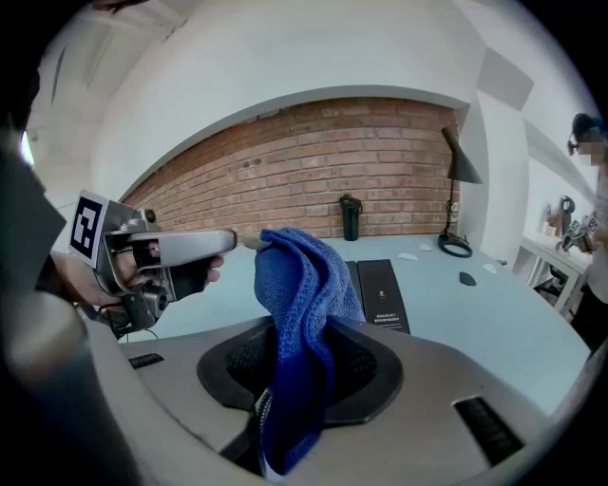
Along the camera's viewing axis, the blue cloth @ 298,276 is 9.7 cm out.
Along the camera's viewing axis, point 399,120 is 47.6 cm out.
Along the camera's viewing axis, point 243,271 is 50.5 cm out.
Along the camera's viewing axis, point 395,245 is 56.0 cm out.
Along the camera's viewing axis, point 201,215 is 87.1 cm out.
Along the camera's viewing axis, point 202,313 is 30.7 cm out.
